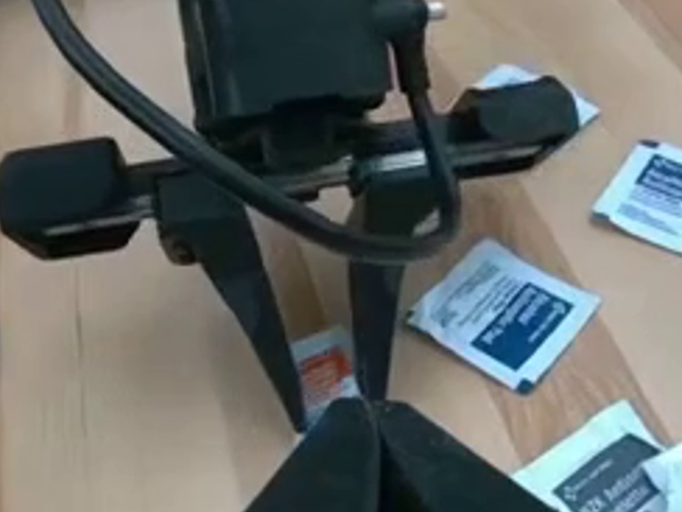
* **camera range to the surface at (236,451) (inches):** 11.7
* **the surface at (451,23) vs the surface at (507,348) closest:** surface at (507,348)
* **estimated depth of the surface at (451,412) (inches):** 11.8
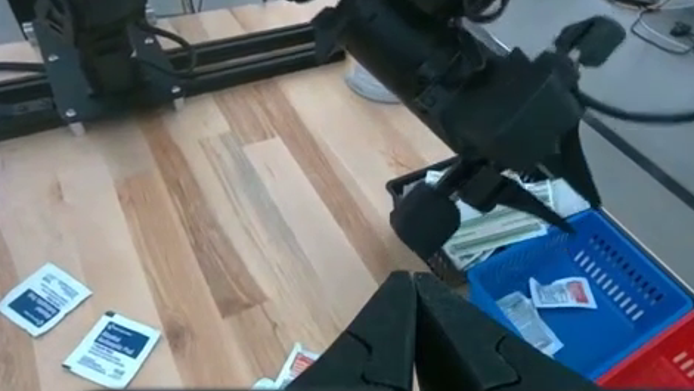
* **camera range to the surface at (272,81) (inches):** 24.1
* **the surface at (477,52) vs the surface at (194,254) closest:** surface at (477,52)
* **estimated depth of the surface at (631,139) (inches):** 79.7
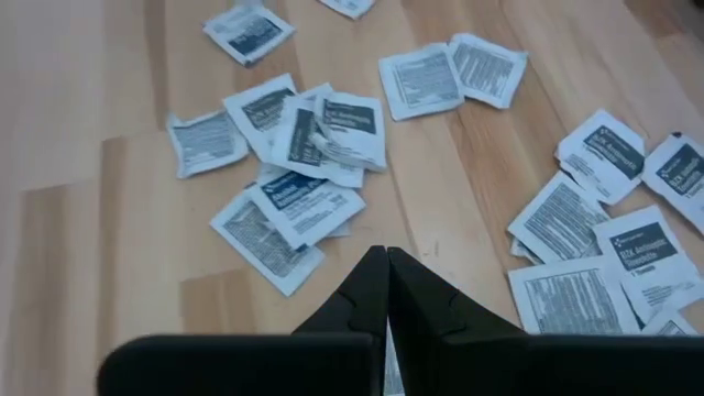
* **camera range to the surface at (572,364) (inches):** 1.4
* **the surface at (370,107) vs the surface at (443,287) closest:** surface at (443,287)
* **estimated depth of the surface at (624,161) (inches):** 8.7
